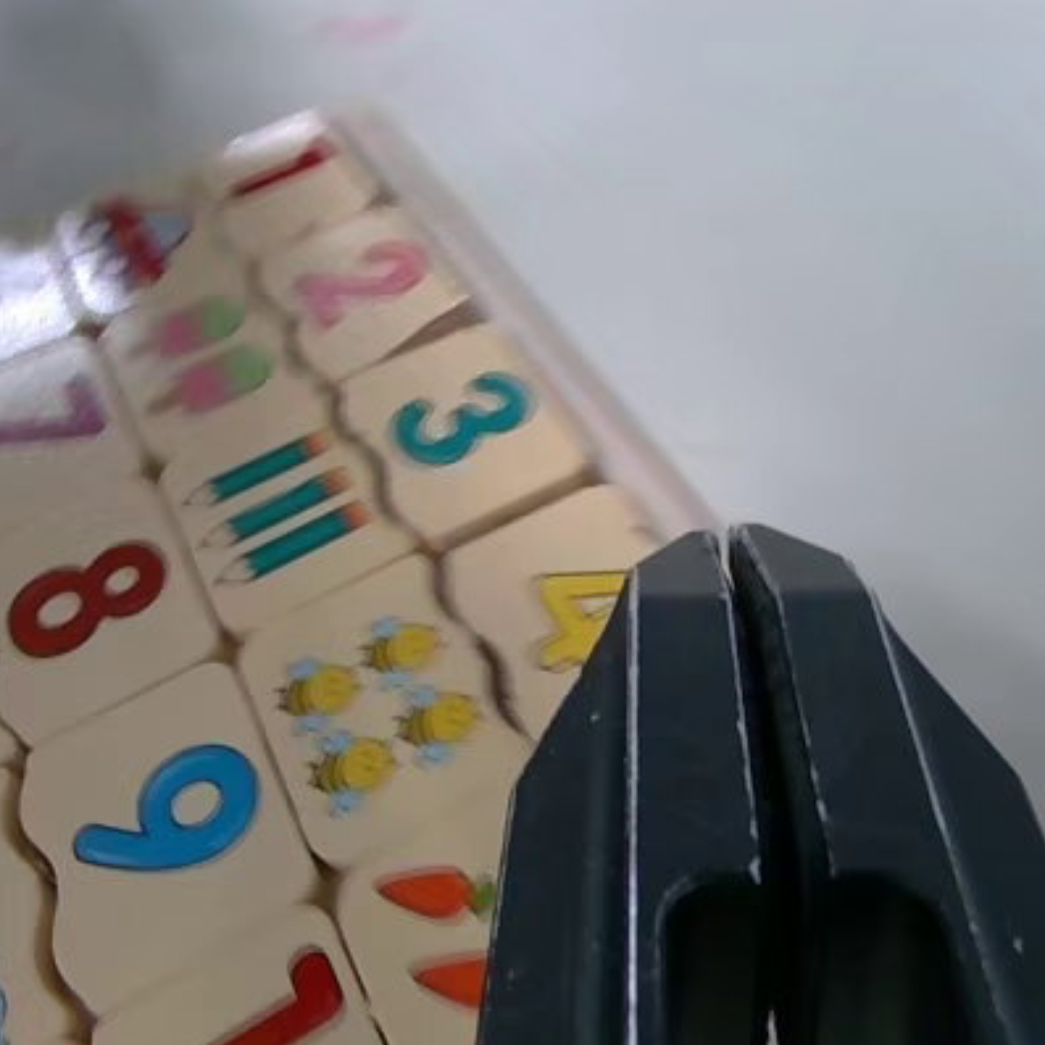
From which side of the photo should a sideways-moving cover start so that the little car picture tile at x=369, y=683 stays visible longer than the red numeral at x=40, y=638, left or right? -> left
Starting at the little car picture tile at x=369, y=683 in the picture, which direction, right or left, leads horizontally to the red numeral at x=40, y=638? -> left
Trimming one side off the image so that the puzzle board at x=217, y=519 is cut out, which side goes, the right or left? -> left
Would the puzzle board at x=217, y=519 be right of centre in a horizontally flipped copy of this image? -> yes
